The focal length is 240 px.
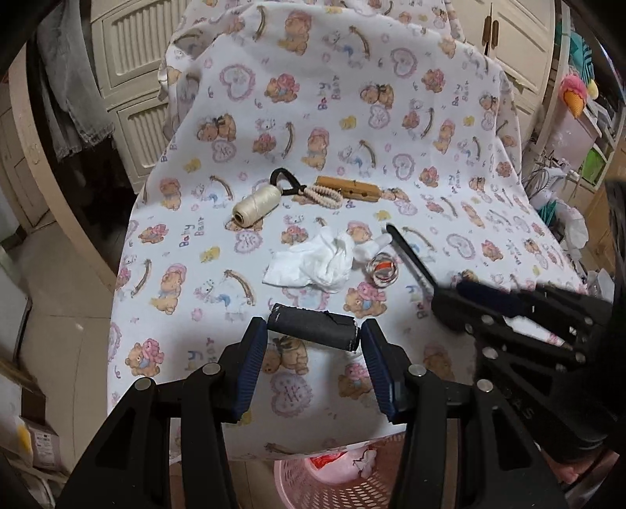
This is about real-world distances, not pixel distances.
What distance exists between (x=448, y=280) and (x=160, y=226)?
0.930 feet

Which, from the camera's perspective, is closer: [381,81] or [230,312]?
[230,312]

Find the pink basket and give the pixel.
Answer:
(333, 490)

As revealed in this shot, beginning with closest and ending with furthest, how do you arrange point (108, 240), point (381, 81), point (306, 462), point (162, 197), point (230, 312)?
point (230, 312) < point (381, 81) < point (162, 197) < point (306, 462) < point (108, 240)

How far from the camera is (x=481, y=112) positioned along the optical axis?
207 millimetres

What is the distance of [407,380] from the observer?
2.79 inches

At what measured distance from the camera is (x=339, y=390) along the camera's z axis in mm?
128

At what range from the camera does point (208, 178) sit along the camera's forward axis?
0.227 metres

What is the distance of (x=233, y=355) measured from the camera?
0.086 meters

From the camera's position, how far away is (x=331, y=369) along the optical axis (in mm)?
137

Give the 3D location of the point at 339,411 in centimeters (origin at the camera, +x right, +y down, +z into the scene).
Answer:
(1.6, 8.8, 12.0)

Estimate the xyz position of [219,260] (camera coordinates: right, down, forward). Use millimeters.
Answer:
(-76, 0, 189)

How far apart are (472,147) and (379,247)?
230mm

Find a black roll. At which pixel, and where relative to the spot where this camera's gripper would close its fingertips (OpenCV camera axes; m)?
[313, 327], offset (0.001, -0.002, -0.012)

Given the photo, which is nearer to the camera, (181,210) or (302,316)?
(302,316)

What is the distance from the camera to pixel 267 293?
6.76 inches

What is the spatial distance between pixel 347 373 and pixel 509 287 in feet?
0.611

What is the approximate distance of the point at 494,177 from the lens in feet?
0.955

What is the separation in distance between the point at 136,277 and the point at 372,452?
538 millimetres

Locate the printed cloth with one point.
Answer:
(297, 129)
